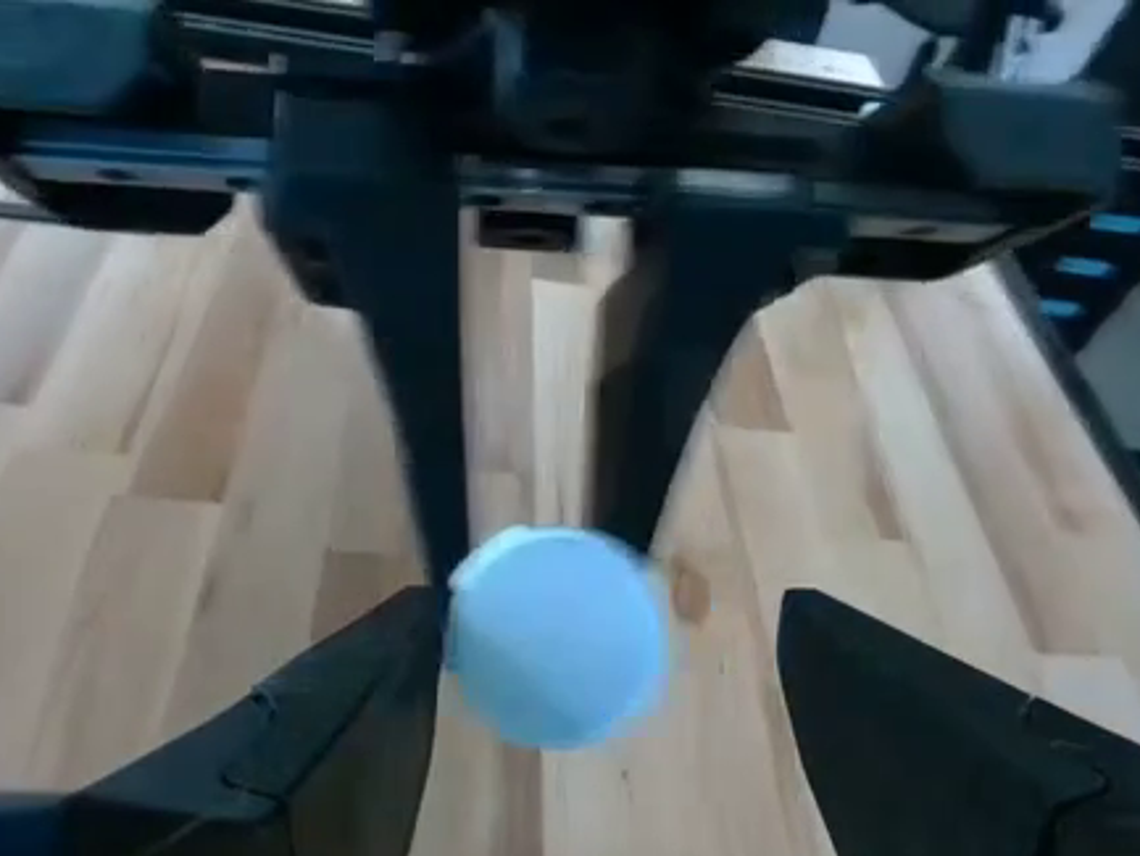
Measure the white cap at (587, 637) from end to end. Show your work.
True span ≈ 2.6 cm
Edges: (448, 637), (667, 637)
Span in pixels = 667 − 448 = 219 px
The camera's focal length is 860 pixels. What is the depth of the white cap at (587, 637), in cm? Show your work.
Depth = focal length × true span ÷ span in pixels = 860 × 2.6 ÷ 219 = 10.2 cm
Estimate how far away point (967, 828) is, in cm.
6.9
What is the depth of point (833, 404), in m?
0.46
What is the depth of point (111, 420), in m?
0.37
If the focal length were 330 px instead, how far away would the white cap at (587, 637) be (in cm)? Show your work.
Depth = focal length × true span ÷ span in pixels = 330 × 2.6 ÷ 219 = 3.9 cm
